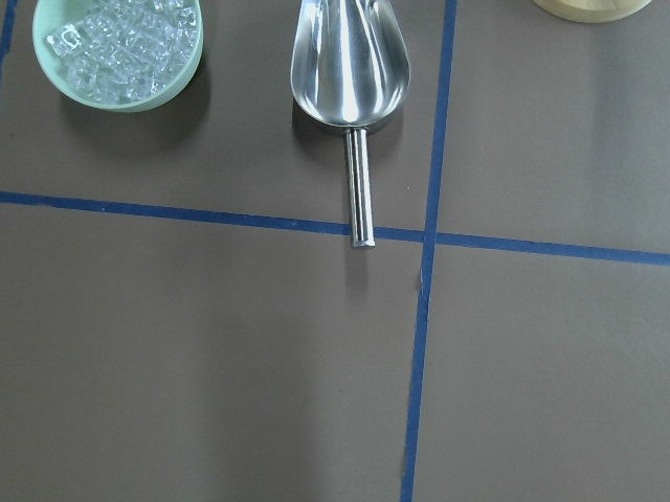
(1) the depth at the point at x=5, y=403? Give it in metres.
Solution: About 0.419 metres.
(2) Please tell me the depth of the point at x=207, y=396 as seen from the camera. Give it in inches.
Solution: About 16.4 inches.
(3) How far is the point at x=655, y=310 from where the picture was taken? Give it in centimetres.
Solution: About 41.1 centimetres.
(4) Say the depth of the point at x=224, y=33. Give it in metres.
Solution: About 0.435 metres.
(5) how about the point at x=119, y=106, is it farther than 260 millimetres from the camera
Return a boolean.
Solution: True
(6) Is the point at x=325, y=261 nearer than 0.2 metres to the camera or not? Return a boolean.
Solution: False
